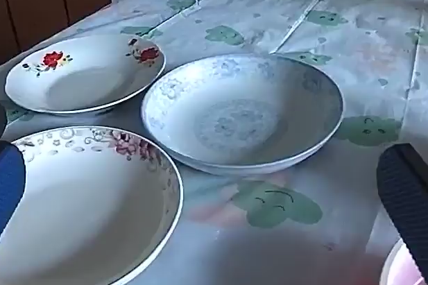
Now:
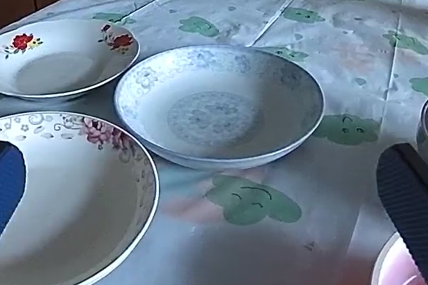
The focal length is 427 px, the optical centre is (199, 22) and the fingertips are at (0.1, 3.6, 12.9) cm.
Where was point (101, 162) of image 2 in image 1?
[129, 172]
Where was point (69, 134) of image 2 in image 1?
[99, 147]
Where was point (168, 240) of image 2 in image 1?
[193, 244]
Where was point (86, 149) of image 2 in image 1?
[114, 160]
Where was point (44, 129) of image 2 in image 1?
[74, 143]
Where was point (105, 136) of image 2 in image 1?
[133, 147]
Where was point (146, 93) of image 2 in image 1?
[173, 104]
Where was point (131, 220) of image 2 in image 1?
[157, 226]
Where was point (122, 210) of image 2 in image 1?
[148, 217]
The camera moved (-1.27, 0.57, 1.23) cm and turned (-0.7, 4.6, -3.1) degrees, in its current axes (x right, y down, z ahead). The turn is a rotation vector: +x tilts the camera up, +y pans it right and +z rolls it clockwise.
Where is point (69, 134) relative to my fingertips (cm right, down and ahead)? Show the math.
In image 1: (99, 147)
Lens distortion: too large to triangulate
Depth ≈ 31.8 cm
Right of the camera ≈ -10.2 cm
Down from the camera ≈ 8.9 cm
From the fingertips = (right, down, depth) − fingertips = (-10.2, 8.9, 31.8) − (0.1, 3.6, 12.9) = (-10.3, 5.3, 18.9) cm
Would closing now pinch that exact spot? no
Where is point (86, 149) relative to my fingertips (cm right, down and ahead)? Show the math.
In image 1: (114, 160)
Lens distortion: too large to triangulate
Depth ≈ 31.1 cm
Right of the camera ≈ -8.7 cm
Down from the camera ≈ 9.8 cm
From the fingertips = (right, down, depth) − fingertips = (-8.7, 9.8, 31.1) − (0.1, 3.6, 12.9) = (-8.8, 6.2, 18.2) cm
Would closing now pinch that exact spot? no
